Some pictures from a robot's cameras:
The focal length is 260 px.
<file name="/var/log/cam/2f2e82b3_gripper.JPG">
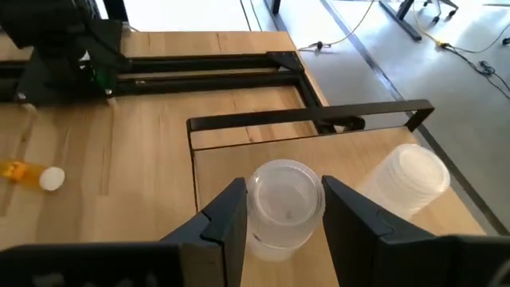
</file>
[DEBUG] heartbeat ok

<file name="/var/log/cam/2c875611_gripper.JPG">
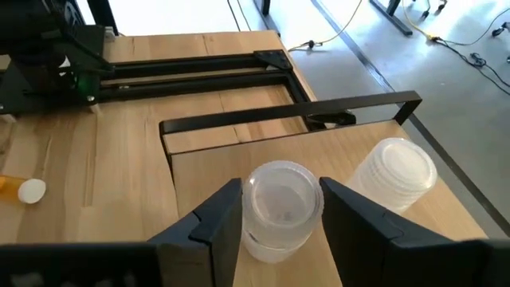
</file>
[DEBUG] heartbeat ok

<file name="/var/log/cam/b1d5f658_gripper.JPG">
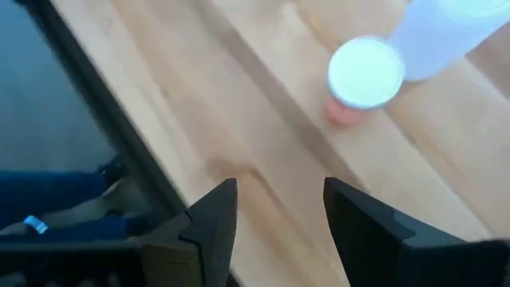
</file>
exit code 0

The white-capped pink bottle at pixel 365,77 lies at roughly 91 millimeters from the camera.
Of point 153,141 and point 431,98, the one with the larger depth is point 153,141.
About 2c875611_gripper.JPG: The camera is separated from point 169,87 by 419 millimeters.
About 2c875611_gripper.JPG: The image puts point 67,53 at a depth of 374 millimeters.
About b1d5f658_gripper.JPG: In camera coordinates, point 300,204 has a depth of 153 millimeters.
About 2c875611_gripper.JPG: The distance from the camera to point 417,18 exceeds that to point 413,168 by 2582 millimeters.
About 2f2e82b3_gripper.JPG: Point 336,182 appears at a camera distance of 96 millimeters.
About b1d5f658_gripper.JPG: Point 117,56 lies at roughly 184 millimeters from the camera.
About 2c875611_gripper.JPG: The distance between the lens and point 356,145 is 216 millimeters.
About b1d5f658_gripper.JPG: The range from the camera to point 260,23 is 165 millimeters.
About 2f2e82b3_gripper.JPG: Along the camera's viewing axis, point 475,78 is 2220 millimeters out.
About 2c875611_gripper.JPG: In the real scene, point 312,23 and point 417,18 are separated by 1227 millimeters, point to point.
